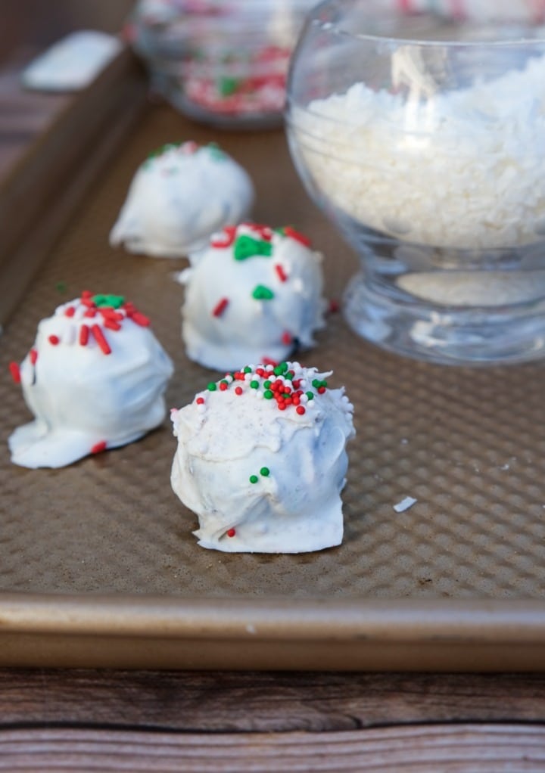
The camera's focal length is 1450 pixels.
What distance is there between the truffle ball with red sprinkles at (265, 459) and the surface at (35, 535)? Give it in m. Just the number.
0.052
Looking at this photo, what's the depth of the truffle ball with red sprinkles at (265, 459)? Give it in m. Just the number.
0.284
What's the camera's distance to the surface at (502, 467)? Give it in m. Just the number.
0.312
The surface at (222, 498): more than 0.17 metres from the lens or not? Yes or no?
yes
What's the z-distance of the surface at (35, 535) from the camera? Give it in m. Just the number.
0.298
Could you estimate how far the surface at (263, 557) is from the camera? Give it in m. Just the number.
0.289
